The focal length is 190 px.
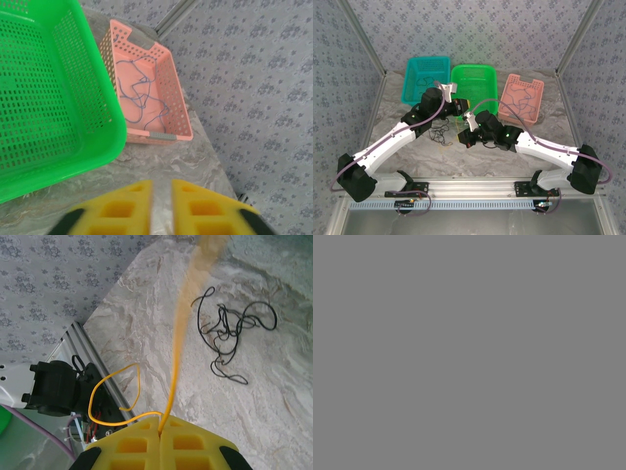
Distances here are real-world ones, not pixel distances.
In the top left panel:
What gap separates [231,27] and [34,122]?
2.124 feet

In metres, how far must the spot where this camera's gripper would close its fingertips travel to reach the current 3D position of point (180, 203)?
0.03

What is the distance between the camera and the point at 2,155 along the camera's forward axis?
0.894 feet

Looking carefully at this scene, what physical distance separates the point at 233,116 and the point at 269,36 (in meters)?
0.28

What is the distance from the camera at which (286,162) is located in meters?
0.61

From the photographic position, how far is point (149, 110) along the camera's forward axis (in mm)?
532

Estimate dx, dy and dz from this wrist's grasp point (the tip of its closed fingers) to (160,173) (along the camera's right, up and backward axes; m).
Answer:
(0.004, -0.101, -0.375)

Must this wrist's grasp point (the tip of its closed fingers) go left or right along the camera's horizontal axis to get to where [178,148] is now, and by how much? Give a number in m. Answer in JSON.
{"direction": "right", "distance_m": 0.054}

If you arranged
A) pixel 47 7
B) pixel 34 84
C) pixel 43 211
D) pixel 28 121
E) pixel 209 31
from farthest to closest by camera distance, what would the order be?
pixel 209 31 → pixel 47 7 → pixel 34 84 → pixel 28 121 → pixel 43 211

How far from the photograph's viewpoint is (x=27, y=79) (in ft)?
1.11

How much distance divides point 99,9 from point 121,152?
454 mm

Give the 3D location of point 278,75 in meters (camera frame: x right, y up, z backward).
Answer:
(0.369, 0.132, -0.587)

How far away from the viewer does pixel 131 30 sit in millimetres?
491

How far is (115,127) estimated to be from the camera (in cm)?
32.2

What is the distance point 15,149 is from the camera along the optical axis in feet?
0.95

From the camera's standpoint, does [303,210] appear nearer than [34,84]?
No

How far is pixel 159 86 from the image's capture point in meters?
0.59

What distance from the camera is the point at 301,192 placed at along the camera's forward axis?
1.951ft

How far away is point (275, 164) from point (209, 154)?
214 millimetres

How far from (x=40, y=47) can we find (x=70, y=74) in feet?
0.28

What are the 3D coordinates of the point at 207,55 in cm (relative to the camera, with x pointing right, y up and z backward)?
(18.3, 23.5, -71.8)

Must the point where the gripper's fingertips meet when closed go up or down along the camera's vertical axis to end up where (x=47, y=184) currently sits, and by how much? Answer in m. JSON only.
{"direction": "down", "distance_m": 0.041}

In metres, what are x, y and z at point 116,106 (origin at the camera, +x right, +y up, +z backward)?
(-0.072, 0.020, -0.331)

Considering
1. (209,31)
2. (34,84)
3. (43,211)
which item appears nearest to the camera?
(43,211)

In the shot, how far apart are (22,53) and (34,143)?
0.575 ft

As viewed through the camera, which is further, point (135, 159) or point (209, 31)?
point (209, 31)
